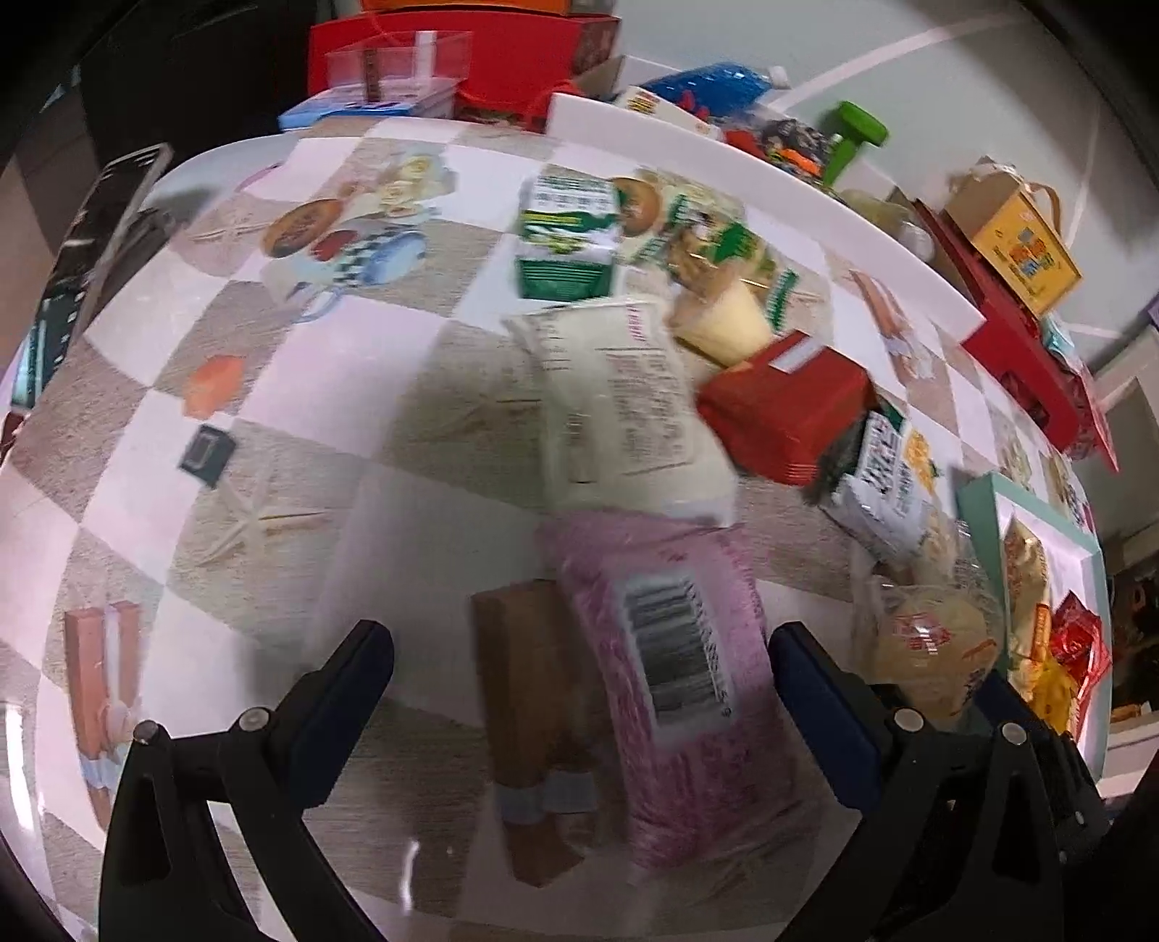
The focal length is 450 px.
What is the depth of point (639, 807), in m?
0.085
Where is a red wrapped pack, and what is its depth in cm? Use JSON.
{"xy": [790, 414], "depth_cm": 13.0}
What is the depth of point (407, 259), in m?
0.165
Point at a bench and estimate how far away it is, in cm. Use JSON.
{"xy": [303, 435], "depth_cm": 12.7}
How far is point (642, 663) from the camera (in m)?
0.092
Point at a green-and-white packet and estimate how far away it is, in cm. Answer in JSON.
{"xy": [573, 238], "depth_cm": 15.4}
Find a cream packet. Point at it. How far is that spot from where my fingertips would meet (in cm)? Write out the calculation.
Where the fingertips would meet: at (576, 614), depth ≈ 13.1 cm
Cream packet: at (623, 406), depth ≈ 13.7 cm
Forward = object depth - fingertip depth = 13.7 - 13.1 = 0.6 cm
Right of the fingertips ≈ 1.5 cm
Down from the fingertips ≈ -6.3 cm
Straight-line distance = sqrt(forward^2 + right^2 + down^2) = sqrt(0.6^2 + 1.5^2 + (-6.3)^2) = 6.5 cm
